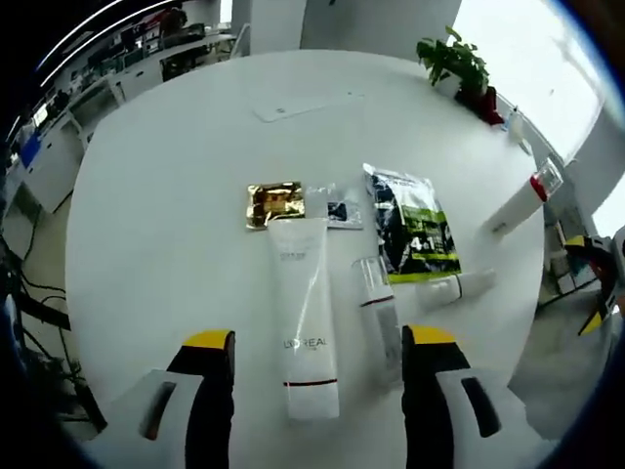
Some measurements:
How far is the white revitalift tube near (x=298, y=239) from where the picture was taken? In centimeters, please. 20.3
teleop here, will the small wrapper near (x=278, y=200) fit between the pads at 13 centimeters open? yep
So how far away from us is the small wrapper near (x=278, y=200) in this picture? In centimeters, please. 23.1
